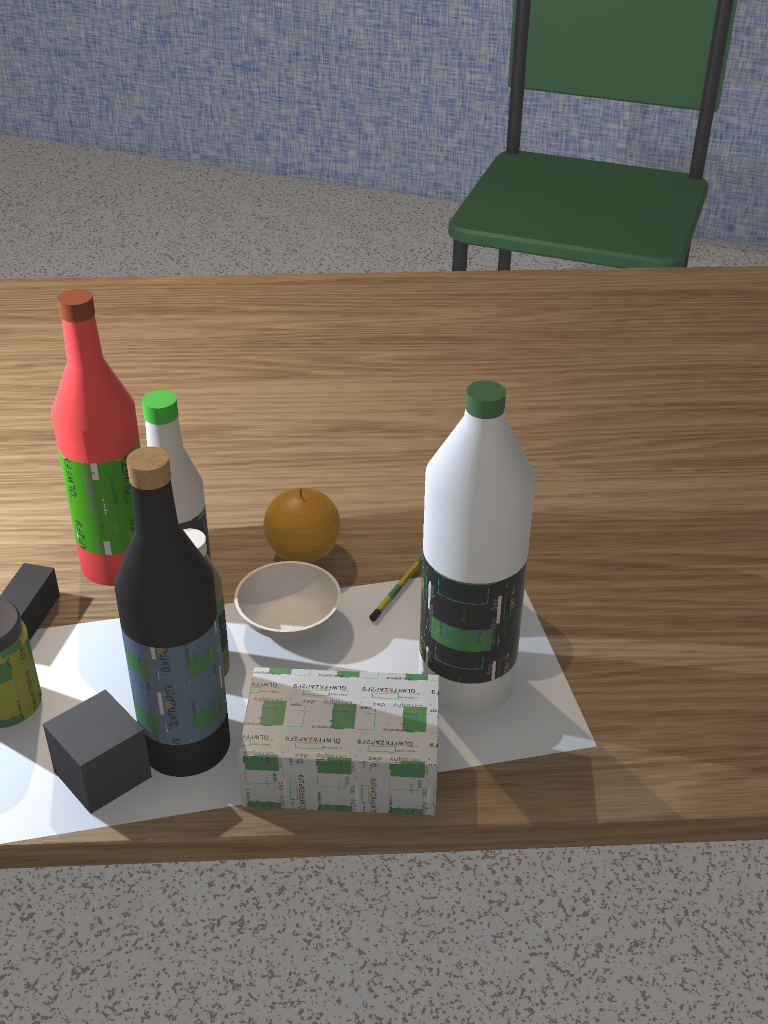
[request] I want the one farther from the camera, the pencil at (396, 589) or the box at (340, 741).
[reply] The pencil.
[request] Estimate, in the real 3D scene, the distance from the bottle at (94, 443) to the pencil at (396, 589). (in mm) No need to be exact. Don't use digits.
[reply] Three hundred twenty-three millimetres.
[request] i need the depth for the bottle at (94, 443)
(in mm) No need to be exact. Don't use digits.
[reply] One thousand one hundred sixteen millimetres.
